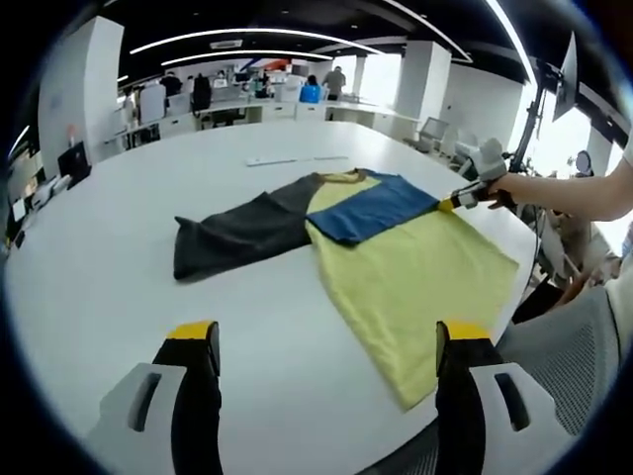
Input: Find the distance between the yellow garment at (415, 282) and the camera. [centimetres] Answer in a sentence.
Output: Relative to the camera, the yellow garment at (415, 282) sits at a depth of 25.1 cm.
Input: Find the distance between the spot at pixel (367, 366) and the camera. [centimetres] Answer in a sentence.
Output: Relative to the camera, the spot at pixel (367, 366) sits at a depth of 16.5 cm.
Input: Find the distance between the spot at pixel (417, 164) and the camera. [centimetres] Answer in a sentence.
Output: Relative to the camera, the spot at pixel (417, 164) sits at a depth of 66.2 cm.
